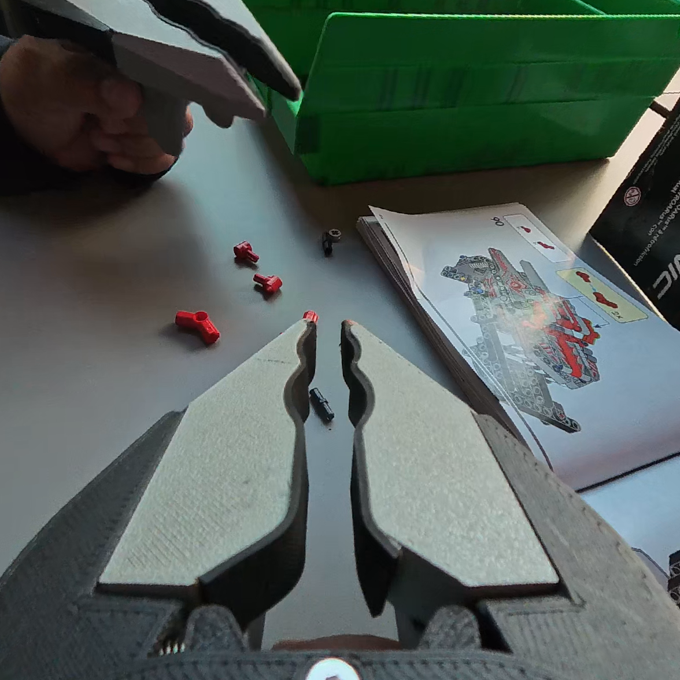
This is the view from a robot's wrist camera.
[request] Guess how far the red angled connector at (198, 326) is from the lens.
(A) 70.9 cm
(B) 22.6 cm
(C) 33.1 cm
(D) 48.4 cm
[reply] B
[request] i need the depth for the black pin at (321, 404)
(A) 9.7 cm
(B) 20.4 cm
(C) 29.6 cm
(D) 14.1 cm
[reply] B
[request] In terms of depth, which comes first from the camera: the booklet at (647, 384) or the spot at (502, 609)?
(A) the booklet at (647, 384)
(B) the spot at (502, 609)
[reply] B
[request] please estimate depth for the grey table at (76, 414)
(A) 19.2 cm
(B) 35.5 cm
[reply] A
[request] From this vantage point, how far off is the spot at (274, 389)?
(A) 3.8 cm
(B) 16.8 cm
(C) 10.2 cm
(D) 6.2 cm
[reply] C
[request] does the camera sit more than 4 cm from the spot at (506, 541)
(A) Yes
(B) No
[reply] A
